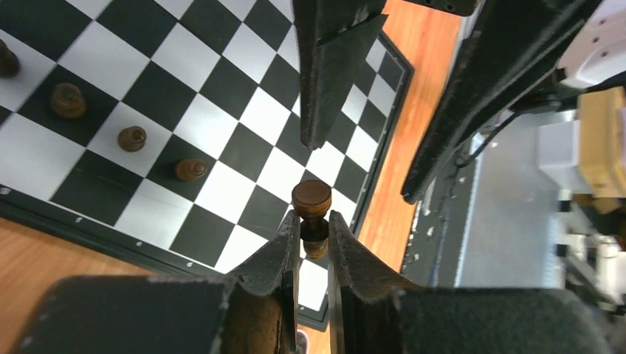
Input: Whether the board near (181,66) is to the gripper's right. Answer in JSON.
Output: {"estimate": false}
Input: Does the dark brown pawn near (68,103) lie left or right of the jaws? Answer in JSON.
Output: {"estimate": "left"}
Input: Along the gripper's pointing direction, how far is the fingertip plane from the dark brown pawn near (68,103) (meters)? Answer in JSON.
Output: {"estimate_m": 0.054}
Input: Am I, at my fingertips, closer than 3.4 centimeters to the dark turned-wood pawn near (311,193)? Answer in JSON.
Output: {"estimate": true}
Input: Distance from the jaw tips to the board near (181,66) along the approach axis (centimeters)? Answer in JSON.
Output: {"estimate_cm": 12.1}
